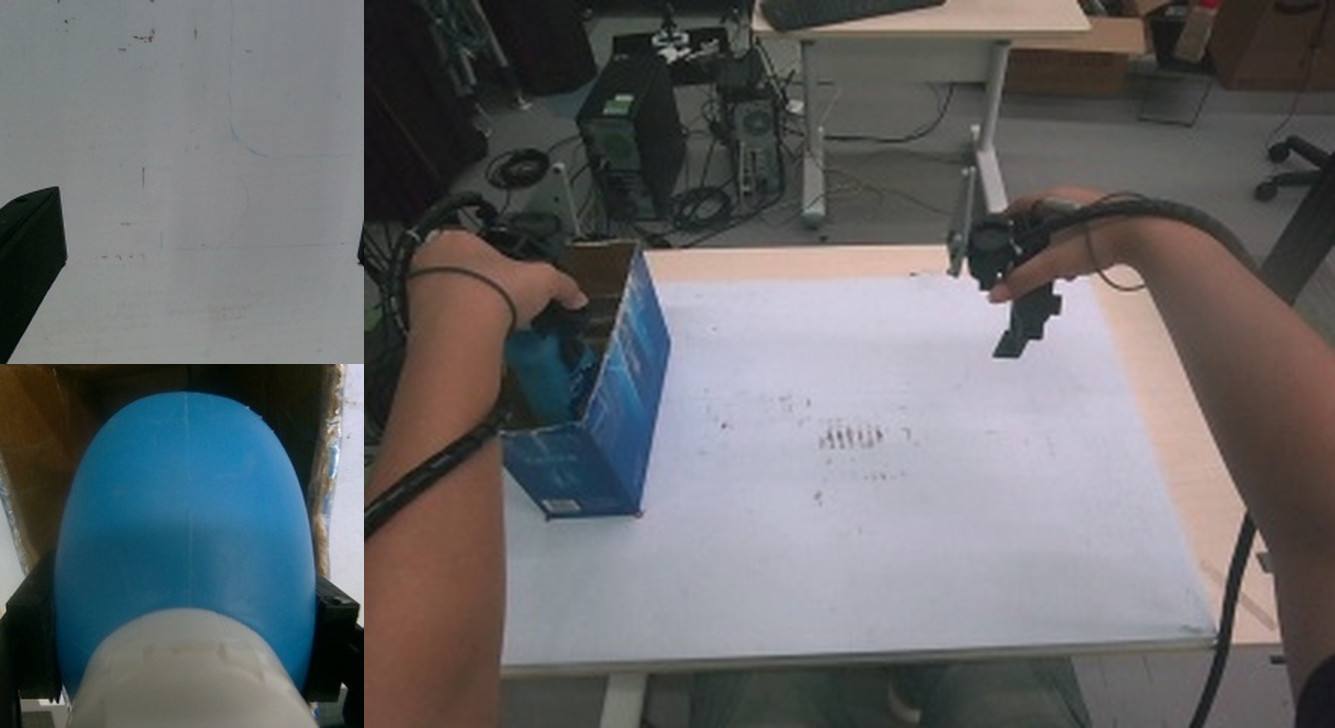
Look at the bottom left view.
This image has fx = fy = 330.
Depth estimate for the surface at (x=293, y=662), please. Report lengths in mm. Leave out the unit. 76
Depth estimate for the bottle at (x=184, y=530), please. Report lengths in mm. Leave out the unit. 68
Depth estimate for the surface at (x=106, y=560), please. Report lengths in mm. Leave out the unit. 68
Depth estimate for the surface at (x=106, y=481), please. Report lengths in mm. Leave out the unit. 70
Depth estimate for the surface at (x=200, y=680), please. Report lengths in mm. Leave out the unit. 51
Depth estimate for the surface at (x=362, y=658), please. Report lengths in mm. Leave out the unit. 76
